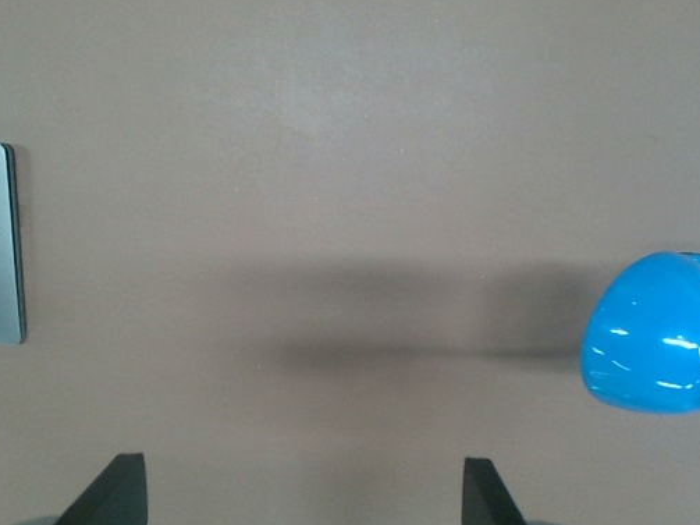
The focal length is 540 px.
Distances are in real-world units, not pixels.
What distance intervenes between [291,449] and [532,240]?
1.137 feet

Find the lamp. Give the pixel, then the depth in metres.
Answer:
(677, 333), 0.328 metres

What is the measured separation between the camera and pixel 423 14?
0.520 meters

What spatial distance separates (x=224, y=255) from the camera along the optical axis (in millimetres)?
560

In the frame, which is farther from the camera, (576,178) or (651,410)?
(576,178)

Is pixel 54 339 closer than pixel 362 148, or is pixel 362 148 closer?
pixel 362 148

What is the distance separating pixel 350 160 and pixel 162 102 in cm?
19.5

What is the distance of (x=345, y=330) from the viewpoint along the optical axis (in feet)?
1.884

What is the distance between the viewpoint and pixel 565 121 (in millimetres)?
537

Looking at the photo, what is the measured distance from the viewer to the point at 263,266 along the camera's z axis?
1.845 ft

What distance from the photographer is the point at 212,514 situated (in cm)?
61.3

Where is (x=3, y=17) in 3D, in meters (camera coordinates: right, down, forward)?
(-0.336, -0.238, 0.520)

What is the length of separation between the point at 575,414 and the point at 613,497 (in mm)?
116

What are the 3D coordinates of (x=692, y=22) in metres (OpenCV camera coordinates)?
(0.329, -0.230, 0.521)

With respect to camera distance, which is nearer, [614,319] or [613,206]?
[614,319]

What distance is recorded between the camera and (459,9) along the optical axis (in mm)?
519

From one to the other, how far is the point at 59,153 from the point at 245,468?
39.1 centimetres

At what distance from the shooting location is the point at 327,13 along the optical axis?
520mm
